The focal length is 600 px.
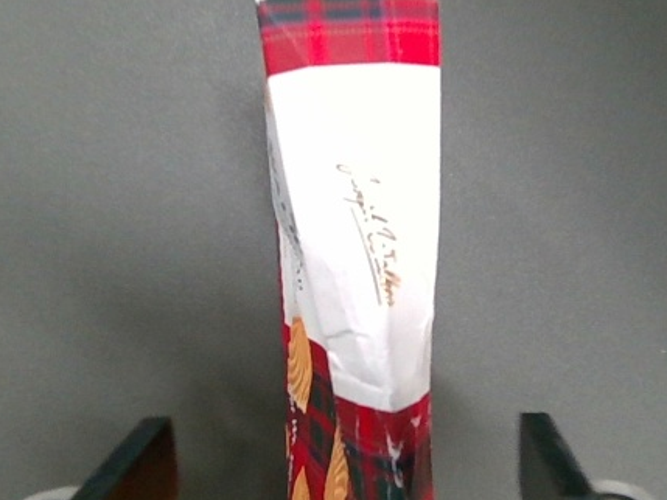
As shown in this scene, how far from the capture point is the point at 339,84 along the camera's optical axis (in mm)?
126

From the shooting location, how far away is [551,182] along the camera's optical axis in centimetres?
24.0

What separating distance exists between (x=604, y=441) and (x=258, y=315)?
154 mm

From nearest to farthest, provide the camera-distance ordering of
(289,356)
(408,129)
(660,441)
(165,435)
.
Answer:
(408,129) < (165,435) < (289,356) < (660,441)

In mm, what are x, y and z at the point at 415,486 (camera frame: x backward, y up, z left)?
(-137, -54, -19)

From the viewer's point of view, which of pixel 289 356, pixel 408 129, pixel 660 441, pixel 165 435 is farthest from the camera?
pixel 660 441

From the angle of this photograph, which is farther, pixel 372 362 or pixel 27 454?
pixel 27 454

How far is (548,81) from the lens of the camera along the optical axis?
23.8 centimetres

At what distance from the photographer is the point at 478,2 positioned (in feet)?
0.770

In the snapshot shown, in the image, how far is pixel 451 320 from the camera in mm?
243

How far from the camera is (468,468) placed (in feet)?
0.809

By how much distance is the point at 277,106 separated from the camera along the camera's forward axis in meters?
0.132

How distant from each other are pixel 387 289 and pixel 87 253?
15.0 cm

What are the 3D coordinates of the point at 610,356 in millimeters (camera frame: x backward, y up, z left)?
(-246, -45, -116)

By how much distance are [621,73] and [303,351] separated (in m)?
0.171

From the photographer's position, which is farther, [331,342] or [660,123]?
[660,123]

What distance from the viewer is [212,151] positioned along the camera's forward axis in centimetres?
23.6

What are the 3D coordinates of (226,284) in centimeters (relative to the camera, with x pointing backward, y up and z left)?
(-24.0, -1.3, 4.1)

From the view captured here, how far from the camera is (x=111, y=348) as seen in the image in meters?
0.240

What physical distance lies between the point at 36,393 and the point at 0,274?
47 mm

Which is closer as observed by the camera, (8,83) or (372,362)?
(372,362)

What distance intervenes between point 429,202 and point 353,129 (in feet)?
0.078

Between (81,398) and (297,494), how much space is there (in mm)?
97
